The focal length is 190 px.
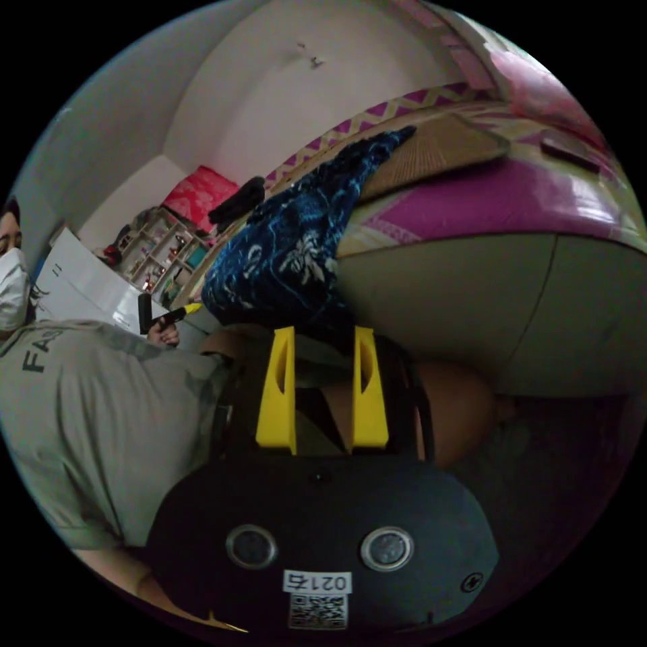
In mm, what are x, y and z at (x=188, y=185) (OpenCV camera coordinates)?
(-2069, -2152, 1920)

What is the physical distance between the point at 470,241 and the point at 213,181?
11.526 ft

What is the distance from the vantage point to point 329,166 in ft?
1.135

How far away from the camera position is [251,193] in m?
0.798

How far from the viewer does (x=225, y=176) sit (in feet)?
7.098

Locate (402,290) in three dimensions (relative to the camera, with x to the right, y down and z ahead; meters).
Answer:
(0.076, -0.039, 0.181)

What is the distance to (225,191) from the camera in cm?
225.4

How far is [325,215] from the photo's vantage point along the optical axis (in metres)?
0.230

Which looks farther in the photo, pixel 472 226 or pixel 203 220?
pixel 203 220

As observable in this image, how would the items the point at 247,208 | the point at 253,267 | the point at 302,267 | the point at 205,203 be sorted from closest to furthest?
the point at 302,267 → the point at 253,267 → the point at 247,208 → the point at 205,203

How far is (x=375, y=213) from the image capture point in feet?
0.617

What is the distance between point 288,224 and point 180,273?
3.007 m

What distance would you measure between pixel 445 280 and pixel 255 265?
29.5 cm

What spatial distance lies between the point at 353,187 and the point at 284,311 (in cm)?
21.2

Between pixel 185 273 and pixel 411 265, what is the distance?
3206 millimetres

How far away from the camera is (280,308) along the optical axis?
30.3cm

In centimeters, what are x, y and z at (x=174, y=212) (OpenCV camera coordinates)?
(-231.1, -177.1, 202.2)

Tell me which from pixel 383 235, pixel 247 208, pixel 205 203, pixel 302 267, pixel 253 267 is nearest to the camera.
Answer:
pixel 383 235

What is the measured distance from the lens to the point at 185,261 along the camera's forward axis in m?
2.383

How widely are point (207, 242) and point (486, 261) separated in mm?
3297

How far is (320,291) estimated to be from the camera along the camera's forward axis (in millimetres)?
236

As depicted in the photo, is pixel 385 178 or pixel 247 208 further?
pixel 247 208

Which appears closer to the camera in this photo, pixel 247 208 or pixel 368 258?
pixel 368 258
